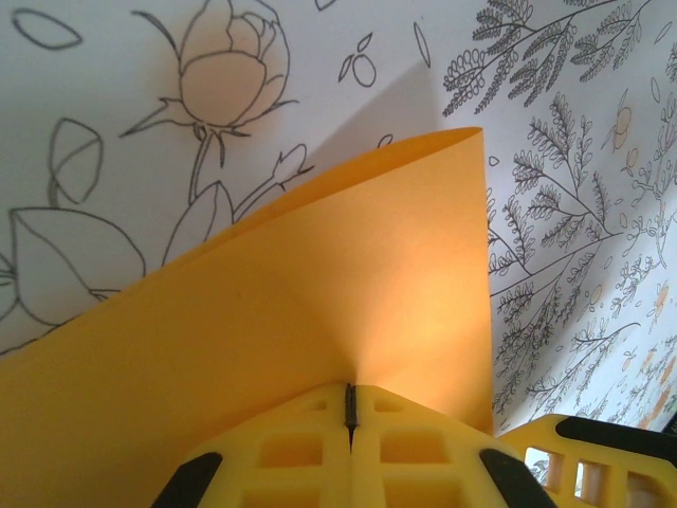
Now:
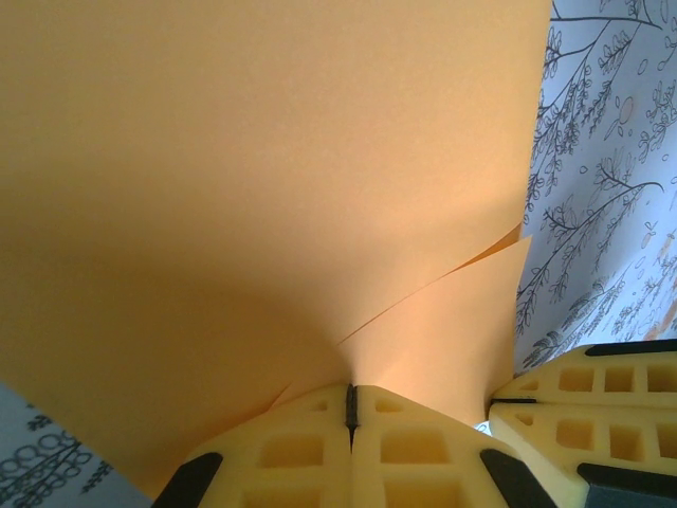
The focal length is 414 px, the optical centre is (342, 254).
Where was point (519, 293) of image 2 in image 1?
hidden
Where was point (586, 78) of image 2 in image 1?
[557, 294]
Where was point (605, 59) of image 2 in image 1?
[573, 276]
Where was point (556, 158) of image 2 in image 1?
[534, 352]
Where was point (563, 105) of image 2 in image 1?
[538, 320]
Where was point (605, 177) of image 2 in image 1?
[580, 343]
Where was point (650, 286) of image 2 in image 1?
[635, 392]
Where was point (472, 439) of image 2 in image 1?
on the gripper
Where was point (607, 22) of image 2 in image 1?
[572, 255]
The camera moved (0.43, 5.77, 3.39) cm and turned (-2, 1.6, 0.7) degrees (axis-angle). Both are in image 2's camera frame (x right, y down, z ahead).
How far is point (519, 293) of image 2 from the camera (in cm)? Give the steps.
Match in image 1: hidden, so can't triangulate
Depth ~ 13.2 cm
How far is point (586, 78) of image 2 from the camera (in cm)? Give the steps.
Match in image 1: (557, 294)
Lens distortion: small
With the camera's turn undone = (557, 294) rotated by (2, -1.6, -0.7) degrees = (542, 276)
Parallax in y = 276 - 78 = 198 px
Pixels from centre = 276 - 254 = 22 px
Depth = (focal length * move down - pixels from centre * move ahead) / parallax = (414 * 5.77 - 22 * 3.39) / 198 = (2388.78 - 74.58) / 198 = 2314.2 / 198 = 11.7 cm
